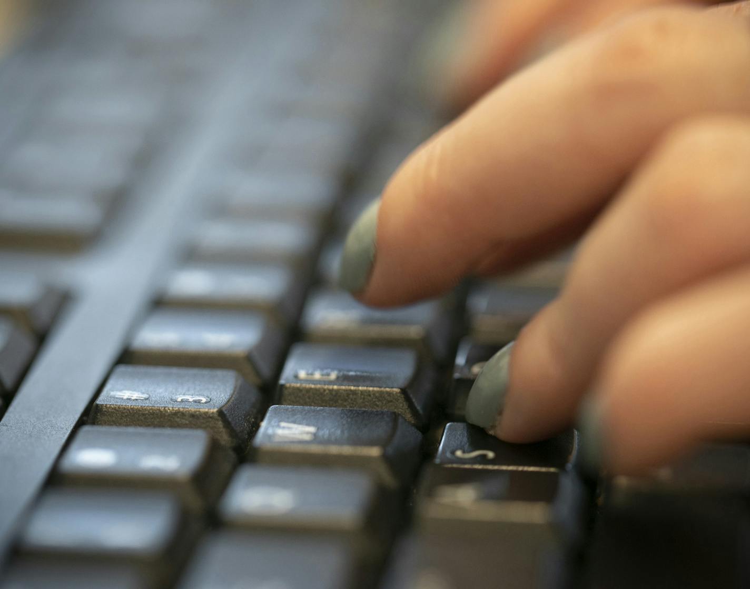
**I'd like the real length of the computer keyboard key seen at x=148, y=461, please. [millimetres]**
17

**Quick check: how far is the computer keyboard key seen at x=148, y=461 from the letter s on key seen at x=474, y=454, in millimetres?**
32

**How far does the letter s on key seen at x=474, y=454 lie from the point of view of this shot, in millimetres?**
132

